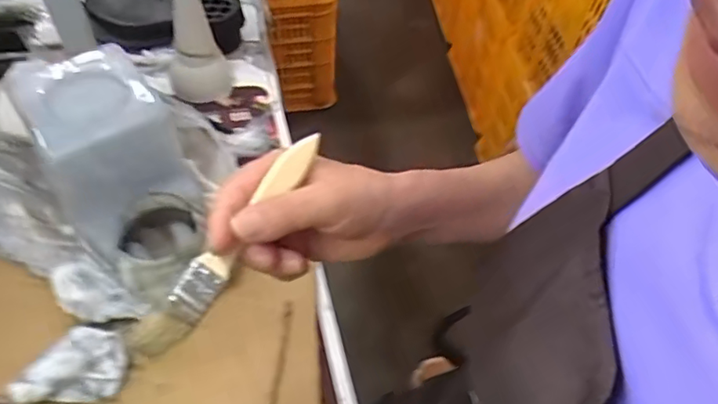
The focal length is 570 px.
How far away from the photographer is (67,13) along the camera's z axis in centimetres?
75.0

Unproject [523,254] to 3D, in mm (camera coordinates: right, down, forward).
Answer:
(83, 26, 287)

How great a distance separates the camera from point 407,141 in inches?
76.35

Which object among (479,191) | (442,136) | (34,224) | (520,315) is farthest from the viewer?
(442,136)

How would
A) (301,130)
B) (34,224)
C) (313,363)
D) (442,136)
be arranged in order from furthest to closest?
1. (442,136)
2. (301,130)
3. (34,224)
4. (313,363)

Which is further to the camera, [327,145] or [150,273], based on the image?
[327,145]

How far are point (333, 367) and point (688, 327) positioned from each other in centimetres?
32.0

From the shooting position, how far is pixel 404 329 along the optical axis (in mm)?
1240

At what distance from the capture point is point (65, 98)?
0.445 m

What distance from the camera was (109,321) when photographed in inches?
18.09

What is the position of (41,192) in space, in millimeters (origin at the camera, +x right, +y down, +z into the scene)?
(-303, -9, 544)

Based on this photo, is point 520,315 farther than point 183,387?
No

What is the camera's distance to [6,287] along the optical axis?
47.7 centimetres

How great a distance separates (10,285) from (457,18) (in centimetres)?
169.1

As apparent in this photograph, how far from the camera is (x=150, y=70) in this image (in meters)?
0.683

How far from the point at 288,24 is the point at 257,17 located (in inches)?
28.77

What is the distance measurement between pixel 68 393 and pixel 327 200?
261 mm

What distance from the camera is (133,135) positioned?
1.474ft

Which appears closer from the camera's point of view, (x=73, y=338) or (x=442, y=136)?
(x=73, y=338)

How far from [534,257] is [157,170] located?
1.089ft

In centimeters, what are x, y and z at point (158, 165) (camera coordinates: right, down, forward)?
(-16.8, -3.1, 48.0)

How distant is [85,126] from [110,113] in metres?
0.021

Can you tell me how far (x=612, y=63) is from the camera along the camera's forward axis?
308 millimetres
